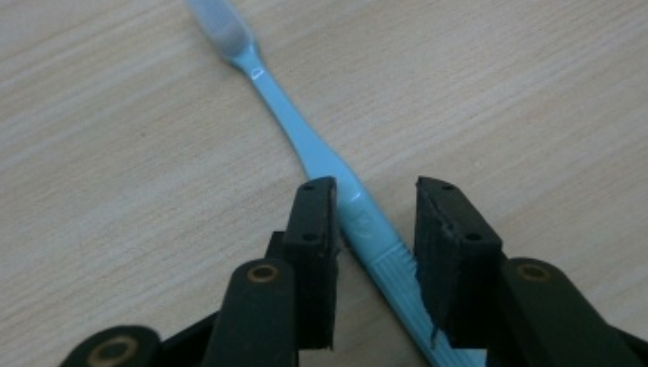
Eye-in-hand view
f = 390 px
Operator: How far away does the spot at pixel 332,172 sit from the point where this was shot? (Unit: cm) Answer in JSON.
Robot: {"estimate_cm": 11.5}
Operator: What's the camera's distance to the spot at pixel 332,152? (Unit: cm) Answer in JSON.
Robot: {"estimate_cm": 11.7}
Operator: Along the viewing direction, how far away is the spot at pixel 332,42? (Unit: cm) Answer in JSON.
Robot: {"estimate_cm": 12.7}
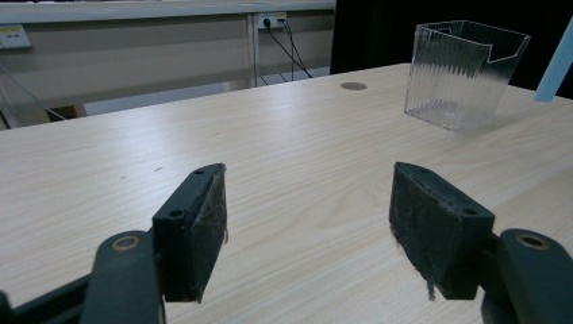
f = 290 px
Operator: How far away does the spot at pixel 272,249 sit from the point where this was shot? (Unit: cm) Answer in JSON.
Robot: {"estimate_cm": 20.8}
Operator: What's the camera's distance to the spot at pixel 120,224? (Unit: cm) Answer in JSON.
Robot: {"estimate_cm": 22.8}
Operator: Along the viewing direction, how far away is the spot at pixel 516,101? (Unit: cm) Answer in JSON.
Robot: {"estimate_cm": 46.4}
